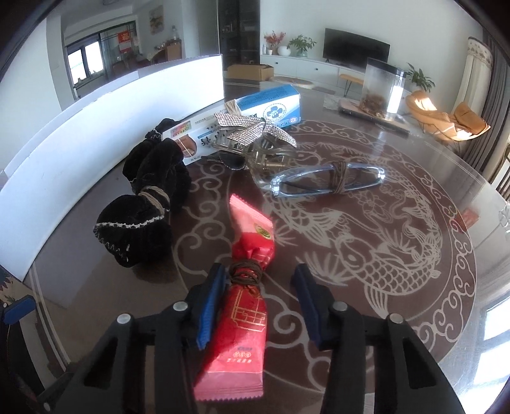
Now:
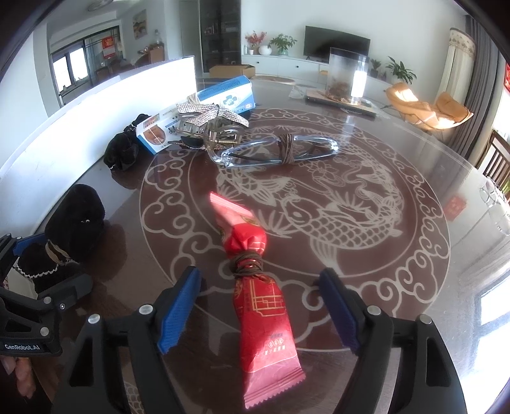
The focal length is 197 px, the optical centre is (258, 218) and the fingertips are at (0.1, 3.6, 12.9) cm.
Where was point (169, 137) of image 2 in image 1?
[201, 149]
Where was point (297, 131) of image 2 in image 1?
[340, 151]
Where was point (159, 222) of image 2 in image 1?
[197, 261]
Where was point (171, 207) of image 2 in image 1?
[210, 241]
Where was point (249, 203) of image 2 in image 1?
[302, 243]
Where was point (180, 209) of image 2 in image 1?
[222, 245]
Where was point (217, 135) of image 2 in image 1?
[266, 157]
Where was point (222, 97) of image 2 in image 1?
[265, 108]
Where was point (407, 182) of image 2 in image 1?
[444, 215]
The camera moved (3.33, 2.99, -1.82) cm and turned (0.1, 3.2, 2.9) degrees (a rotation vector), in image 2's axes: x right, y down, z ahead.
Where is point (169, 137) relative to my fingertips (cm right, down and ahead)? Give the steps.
In image 1: (201, 149)
Lens distortion: too large to triangulate
Estimated depth ~ 20.3 cm
Right of the camera ~ -10.6 cm
Down from the camera ~ -9.7 cm
From the fingertips = (right, down, depth) - fingertips = (-10.6, -9.7, 20.3) - (0.1, 3.6, 12.9) = (-10.7, -13.3, 7.4) cm
Would the fingertips close on that exact spot? no
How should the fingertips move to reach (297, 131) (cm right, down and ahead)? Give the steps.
In image 1: (340, 151)
Lens distortion: too large to triangulate
Estimated depth ~ 24.7 cm
Right of the camera ~ 5.3 cm
Down from the camera ~ -11.9 cm
From the fingertips = (right, down, depth) - fingertips = (5.3, -11.9, 24.7) - (0.1, 3.6, 12.9) = (5.2, -15.5, 11.8) cm
Would the fingertips close on that exact spot? no
